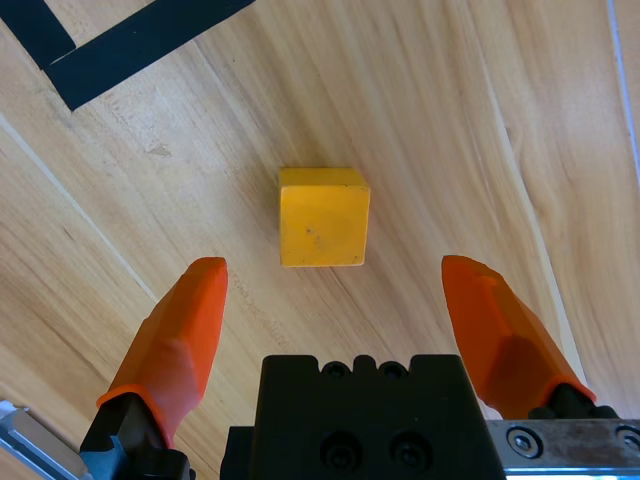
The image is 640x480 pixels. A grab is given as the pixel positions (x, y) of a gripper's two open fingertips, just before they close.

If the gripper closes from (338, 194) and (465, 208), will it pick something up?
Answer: No

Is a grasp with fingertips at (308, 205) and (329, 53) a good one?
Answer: No

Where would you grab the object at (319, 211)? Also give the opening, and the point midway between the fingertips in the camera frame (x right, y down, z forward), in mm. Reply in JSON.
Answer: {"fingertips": [[255, 208], [375, 207]], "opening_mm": 63, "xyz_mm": [-2, -21, 206]}

